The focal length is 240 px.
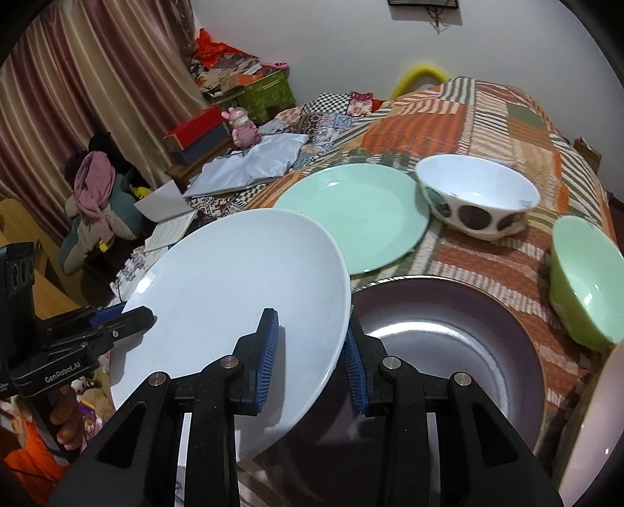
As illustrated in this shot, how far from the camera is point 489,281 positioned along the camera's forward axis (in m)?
0.16

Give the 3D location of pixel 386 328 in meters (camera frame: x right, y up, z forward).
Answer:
(0.060, -0.051, 0.167)

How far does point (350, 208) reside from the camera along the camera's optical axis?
27.8cm

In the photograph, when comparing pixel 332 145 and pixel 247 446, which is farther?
pixel 332 145

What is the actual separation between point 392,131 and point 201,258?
37.1cm

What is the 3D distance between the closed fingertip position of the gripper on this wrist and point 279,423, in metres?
0.06

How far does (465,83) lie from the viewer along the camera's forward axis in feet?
1.41

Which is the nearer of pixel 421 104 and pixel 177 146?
pixel 421 104

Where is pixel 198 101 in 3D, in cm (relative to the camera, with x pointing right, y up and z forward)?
(-75.7, 111.9, 132.5)

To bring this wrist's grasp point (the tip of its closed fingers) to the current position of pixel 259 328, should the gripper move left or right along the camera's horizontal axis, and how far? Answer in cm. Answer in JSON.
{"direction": "left", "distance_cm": 2.1}

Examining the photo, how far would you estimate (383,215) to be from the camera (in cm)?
25.5

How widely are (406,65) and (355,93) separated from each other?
631 millimetres

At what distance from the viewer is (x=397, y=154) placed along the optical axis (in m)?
0.34

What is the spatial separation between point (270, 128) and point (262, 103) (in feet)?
1.77

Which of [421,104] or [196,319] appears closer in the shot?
[196,319]

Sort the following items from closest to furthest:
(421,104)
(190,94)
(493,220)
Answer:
1. (493,220)
2. (421,104)
3. (190,94)

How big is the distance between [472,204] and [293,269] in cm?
15.3

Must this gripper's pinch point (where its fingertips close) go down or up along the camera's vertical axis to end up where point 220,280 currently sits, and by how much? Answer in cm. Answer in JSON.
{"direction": "up", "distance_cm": 2.1}

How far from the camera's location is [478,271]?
170mm

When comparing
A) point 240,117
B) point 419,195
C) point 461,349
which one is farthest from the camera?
point 240,117

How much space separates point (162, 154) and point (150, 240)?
0.98 meters

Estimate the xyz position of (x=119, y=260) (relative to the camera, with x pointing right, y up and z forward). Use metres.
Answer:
(-0.938, -0.008, 0.959)

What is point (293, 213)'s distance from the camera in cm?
16.7

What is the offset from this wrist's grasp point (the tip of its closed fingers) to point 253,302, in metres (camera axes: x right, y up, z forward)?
(-0.034, 0.009, 0.023)

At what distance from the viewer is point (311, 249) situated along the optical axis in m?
0.15

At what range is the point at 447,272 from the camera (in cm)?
18.0

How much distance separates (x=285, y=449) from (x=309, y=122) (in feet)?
3.54
